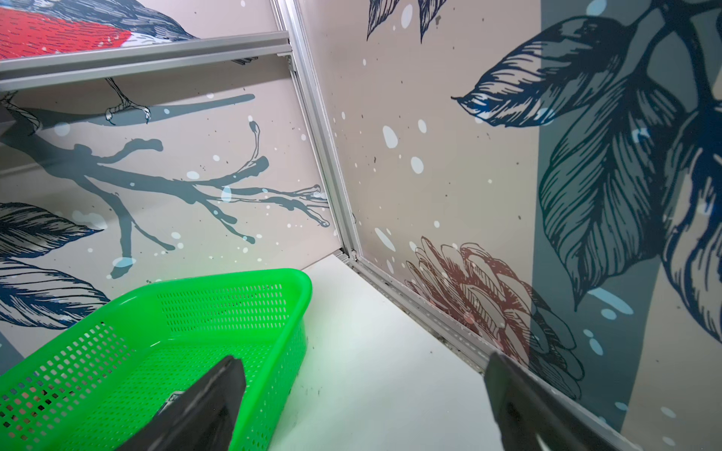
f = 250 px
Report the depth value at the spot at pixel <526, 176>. Maybe 23.7 cm.
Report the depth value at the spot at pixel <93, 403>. Maybe 35.8 cm.
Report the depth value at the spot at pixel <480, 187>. Maybe 28.4 cm.
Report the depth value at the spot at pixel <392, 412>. Maybe 27.0 cm.
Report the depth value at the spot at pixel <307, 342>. Maybe 38.1 cm.
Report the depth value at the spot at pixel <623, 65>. Maybe 16.2 cm.
